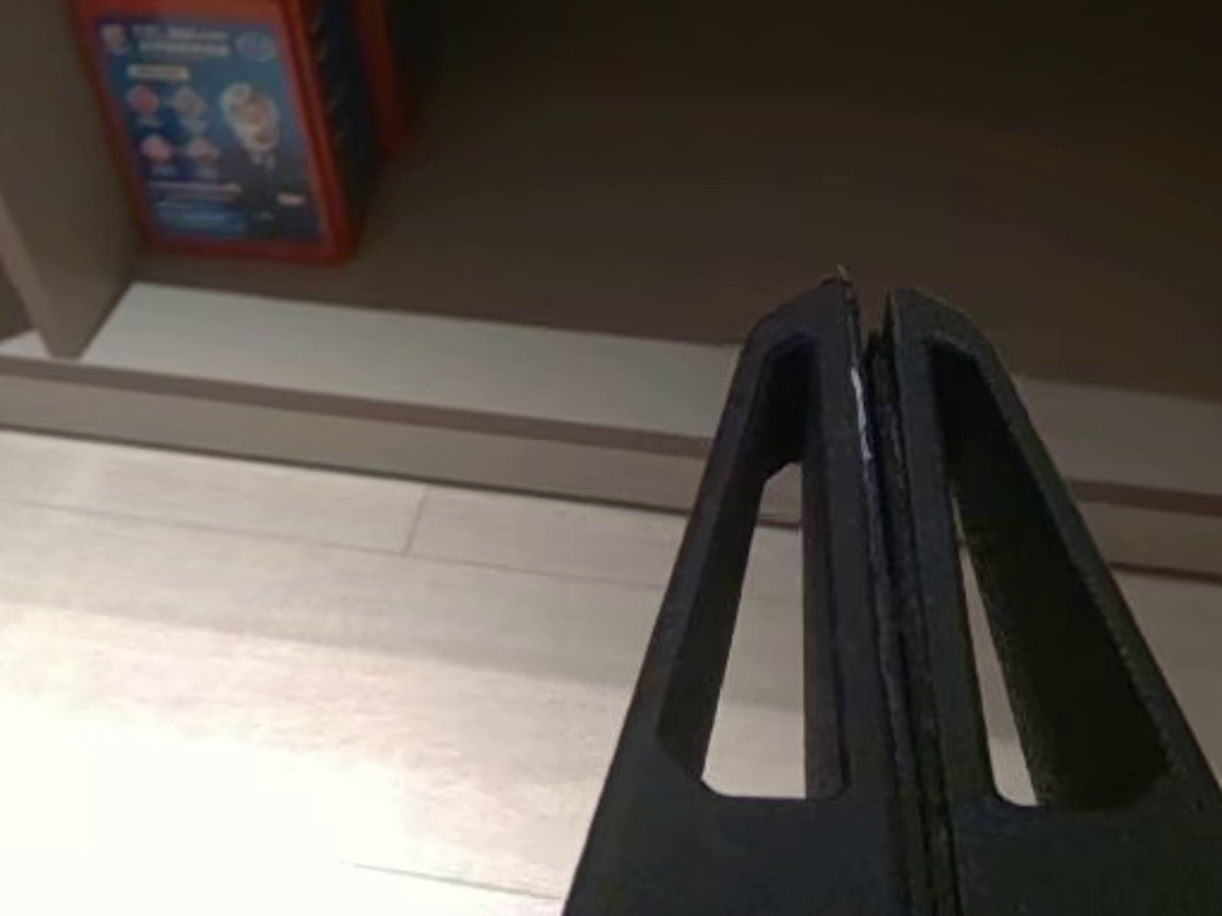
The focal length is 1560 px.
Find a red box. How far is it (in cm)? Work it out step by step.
Pixel: (216, 20)
Endpoints: (108, 119), (360, 76)
Size in the image = sqrt((360 - 108)^2 + (119 - 76)^2) = 256 px
Actual size: about 15.4 cm
Depth = focal length * actual size / size in the image = 1560 * 15.4 / 256 = 93.8 cm
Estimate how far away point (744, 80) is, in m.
1.123
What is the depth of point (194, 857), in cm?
81.2
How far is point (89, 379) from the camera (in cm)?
96.5
